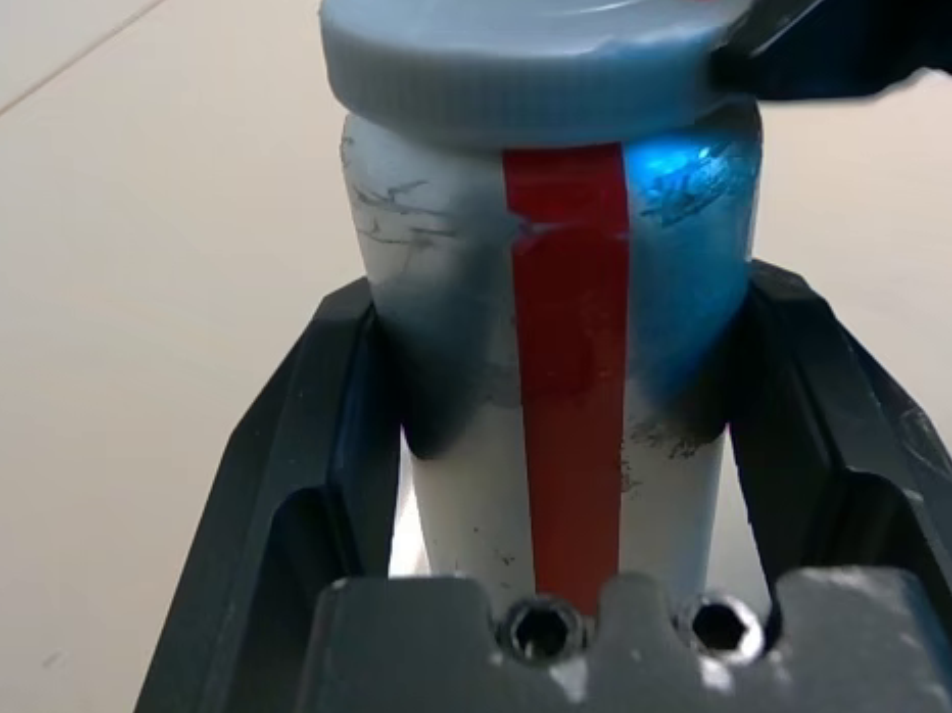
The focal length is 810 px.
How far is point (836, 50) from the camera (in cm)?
7.8
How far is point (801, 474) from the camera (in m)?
0.084
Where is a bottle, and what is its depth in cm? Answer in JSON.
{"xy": [550, 358], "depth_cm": 9.3}
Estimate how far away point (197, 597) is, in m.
0.070
